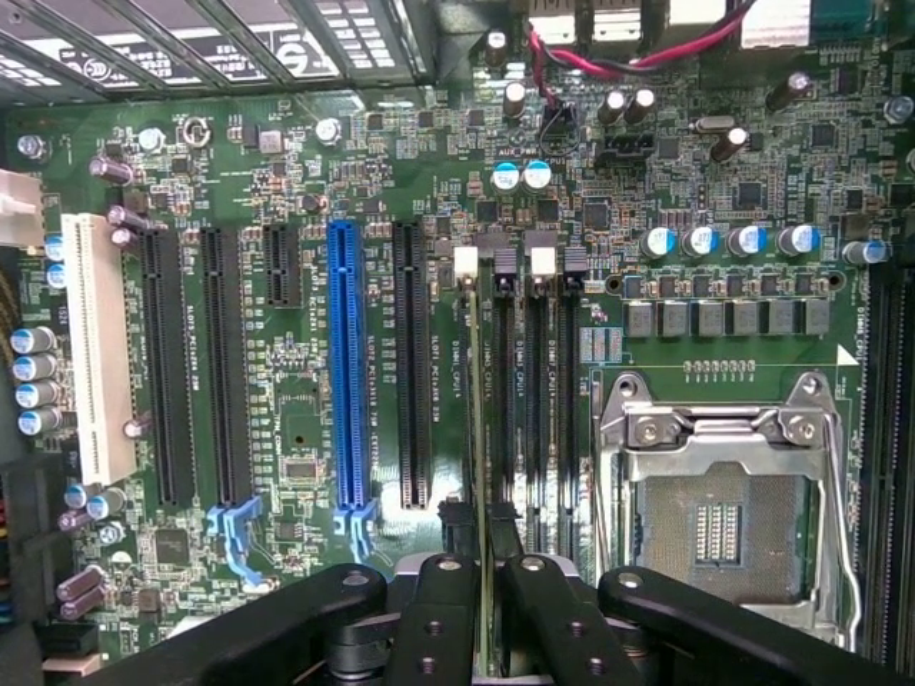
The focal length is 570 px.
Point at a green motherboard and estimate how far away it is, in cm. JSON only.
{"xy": [285, 430], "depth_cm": 18.8}
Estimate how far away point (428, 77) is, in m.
0.170
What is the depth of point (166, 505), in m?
0.194
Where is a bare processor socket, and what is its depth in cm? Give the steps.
Position in the image: (724, 516)
Edge pixels: (601, 505), (838, 505)
Apparent size = 838 − 601 = 237 px
Physical size ≈ 7.5 cm
Distance = focal length × physical size ÷ apparent size = 570 × 7.5 ÷ 237 = 18.0 cm
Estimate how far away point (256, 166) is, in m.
0.181
